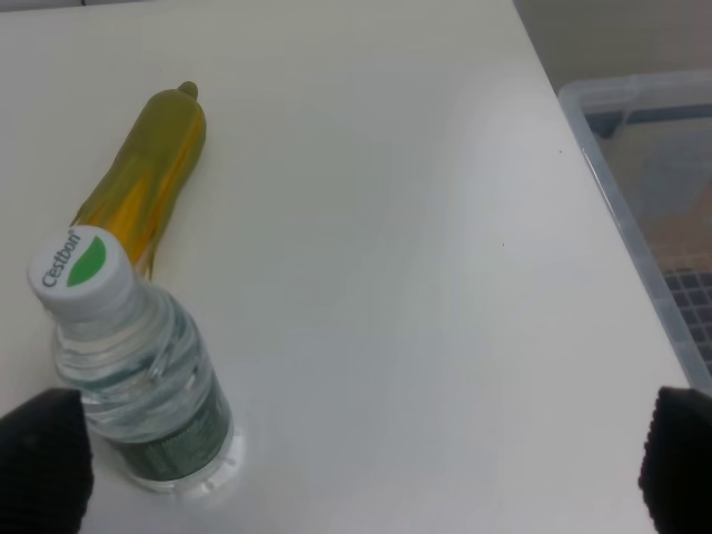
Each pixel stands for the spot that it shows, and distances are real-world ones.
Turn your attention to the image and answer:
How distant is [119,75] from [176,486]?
367 mm

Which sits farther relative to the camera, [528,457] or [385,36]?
[385,36]

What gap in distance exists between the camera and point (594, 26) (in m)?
0.76

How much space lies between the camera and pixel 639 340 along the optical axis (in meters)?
0.43

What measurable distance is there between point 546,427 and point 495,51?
0.35 m

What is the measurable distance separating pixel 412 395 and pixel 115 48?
405 mm

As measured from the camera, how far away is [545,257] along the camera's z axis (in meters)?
0.47

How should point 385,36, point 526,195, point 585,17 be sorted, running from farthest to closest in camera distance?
point 585,17, point 385,36, point 526,195

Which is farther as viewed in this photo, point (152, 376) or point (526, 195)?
point (526, 195)

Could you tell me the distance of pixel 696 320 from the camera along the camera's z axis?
0.70 m

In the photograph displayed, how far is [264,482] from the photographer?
37.1 cm

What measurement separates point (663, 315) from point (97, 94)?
1.502 ft

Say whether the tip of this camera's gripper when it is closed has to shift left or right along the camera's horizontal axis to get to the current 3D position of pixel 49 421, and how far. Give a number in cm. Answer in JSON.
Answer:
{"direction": "left", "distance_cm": 4.9}

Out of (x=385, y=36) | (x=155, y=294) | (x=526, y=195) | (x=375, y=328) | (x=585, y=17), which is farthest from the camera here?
(x=585, y=17)

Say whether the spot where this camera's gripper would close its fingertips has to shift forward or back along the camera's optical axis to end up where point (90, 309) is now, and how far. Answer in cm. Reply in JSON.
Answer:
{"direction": "forward", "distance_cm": 11.9}

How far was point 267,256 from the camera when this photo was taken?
0.46m

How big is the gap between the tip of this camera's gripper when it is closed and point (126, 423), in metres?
0.20

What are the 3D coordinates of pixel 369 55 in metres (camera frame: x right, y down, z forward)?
(0.010, -0.185, 0.592)

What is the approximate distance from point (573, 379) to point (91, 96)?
1.401 ft

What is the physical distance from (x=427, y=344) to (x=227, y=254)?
0.490ft

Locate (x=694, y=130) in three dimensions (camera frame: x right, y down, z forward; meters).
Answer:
(0.308, -0.126, 0.626)

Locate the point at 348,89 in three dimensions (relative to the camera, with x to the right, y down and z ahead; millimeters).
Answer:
(-8, -148, 564)

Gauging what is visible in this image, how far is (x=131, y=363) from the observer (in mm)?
270

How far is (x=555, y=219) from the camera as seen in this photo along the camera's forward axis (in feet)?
1.59

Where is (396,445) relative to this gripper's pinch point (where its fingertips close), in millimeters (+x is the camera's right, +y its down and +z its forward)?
(19, 71, 264)

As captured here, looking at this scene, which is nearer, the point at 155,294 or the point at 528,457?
the point at 155,294

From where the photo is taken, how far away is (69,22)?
611 mm
